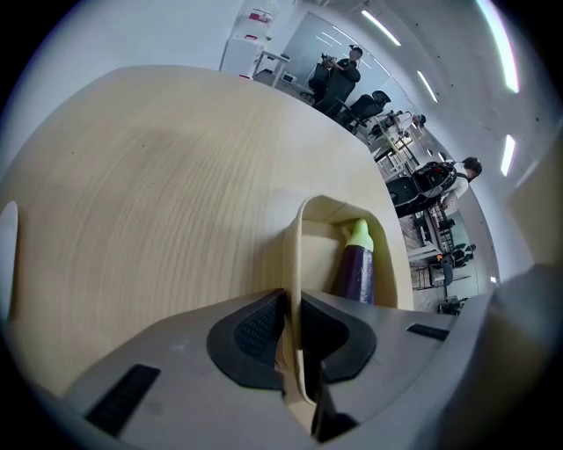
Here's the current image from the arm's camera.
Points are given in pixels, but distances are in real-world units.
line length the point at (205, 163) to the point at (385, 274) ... 246 millimetres
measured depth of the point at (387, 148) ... 2013 millimetres
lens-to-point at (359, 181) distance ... 263 millimetres
